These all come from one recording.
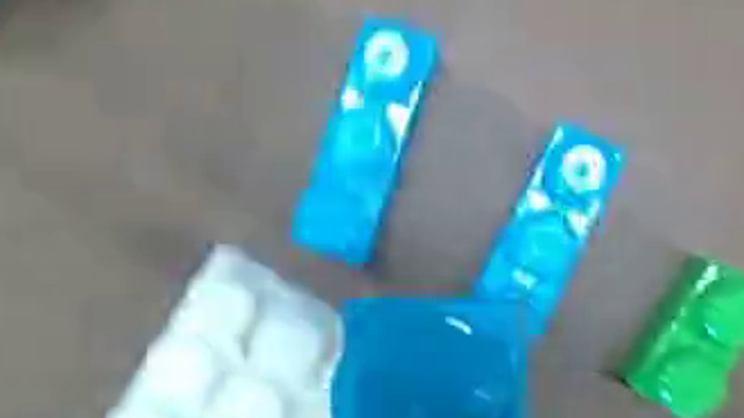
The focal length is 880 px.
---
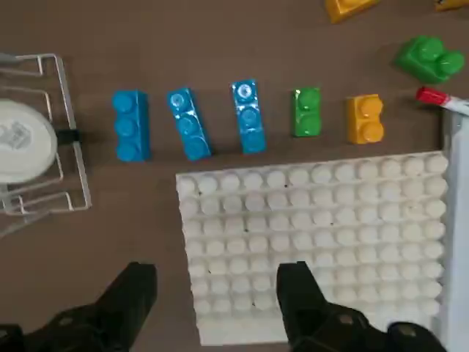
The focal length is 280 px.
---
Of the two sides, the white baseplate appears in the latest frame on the right.
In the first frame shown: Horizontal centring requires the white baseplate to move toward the right.
